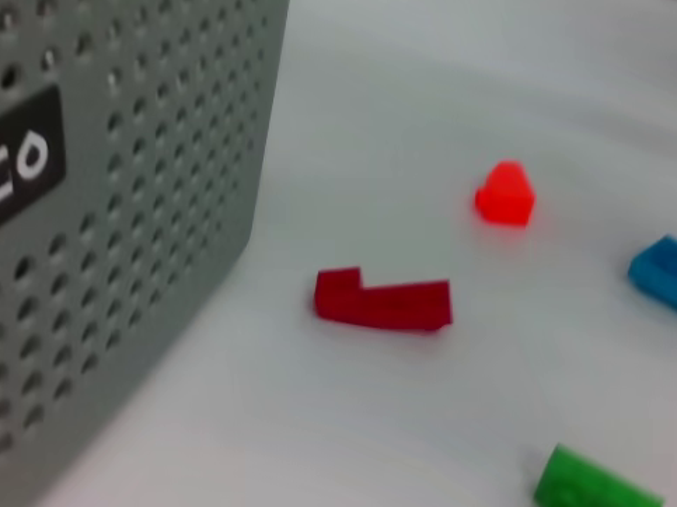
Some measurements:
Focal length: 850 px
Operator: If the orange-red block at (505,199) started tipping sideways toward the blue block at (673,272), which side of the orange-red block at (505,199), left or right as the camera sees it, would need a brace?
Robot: right
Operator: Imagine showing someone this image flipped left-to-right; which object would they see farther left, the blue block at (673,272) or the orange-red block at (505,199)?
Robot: the blue block
